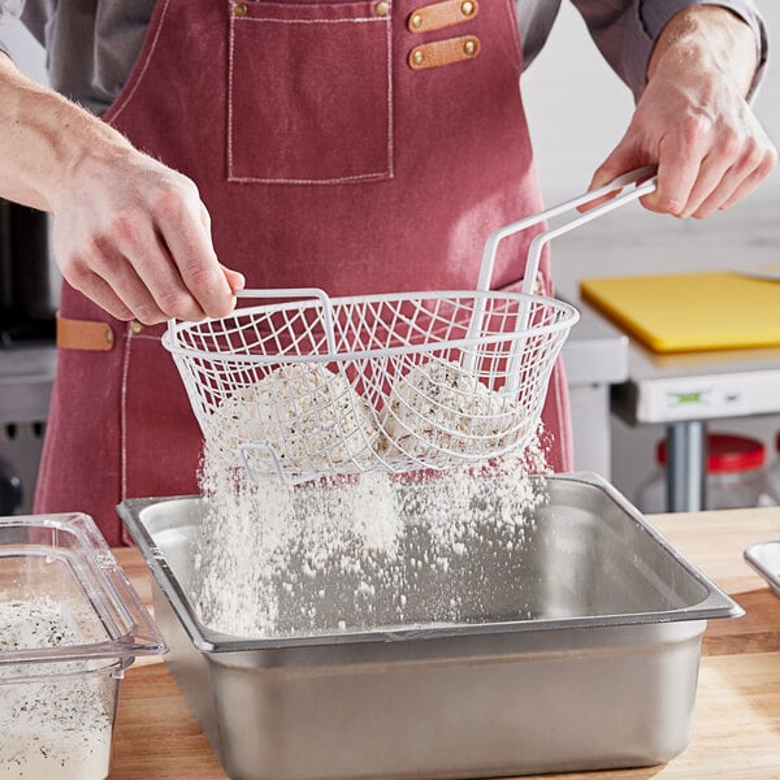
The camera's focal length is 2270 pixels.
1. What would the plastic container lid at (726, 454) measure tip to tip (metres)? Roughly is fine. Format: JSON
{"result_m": 0.1}
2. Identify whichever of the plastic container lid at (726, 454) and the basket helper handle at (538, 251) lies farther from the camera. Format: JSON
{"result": "plastic container lid"}
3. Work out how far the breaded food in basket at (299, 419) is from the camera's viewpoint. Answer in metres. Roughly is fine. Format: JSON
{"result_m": 1.1}
